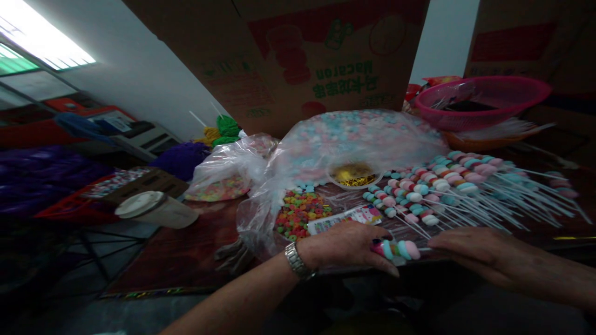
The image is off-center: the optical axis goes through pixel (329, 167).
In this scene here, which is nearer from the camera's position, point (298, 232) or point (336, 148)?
point (298, 232)

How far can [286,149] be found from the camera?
0.497m

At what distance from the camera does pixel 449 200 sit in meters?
0.321

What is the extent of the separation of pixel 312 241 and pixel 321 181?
289 mm

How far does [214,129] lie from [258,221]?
2039 mm

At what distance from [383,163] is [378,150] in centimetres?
5.9

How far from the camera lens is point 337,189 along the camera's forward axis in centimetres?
46.0

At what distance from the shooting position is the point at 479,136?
1.523ft

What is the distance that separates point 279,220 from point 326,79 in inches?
23.72

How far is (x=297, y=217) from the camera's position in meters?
0.366

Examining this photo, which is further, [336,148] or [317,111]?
[317,111]

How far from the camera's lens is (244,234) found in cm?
26.1

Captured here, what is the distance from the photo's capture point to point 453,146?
48.7 cm

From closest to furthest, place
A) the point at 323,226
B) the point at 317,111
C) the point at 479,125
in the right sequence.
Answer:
1. the point at 323,226
2. the point at 479,125
3. the point at 317,111

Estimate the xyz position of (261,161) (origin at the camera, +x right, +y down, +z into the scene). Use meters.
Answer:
(-0.223, -0.027, 0.491)

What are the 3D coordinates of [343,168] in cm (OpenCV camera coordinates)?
(4.1, 0.4, 44.4)

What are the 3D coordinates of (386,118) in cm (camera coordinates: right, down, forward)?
(20.0, -22.9, 52.5)

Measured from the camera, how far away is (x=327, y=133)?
52.6 cm

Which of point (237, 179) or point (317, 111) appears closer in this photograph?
point (237, 179)

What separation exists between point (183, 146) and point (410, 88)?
2401 mm

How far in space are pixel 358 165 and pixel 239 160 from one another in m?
0.353

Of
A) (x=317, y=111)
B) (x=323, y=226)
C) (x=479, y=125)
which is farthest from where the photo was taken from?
(x=317, y=111)

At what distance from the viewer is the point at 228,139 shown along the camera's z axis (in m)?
1.753
